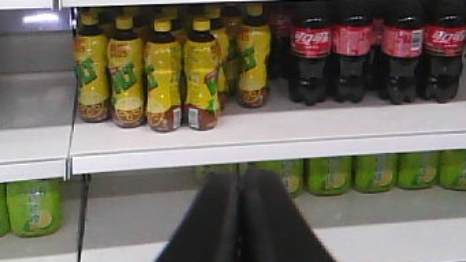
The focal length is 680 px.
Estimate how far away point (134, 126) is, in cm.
124.0
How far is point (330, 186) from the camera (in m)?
1.461
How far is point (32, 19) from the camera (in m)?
1.417
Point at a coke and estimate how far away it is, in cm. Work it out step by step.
Position in the image: (446, 33)
Endpoints: (424, 46), (463, 50)
Apparent span = √((463 − 424)² + (50 − 46)²) = 39 px
Real span ≈ 7.6 cm
Depth = focal length × real span ÷ apparent span = 680 × 7.6 ÷ 39 = 132.5 cm
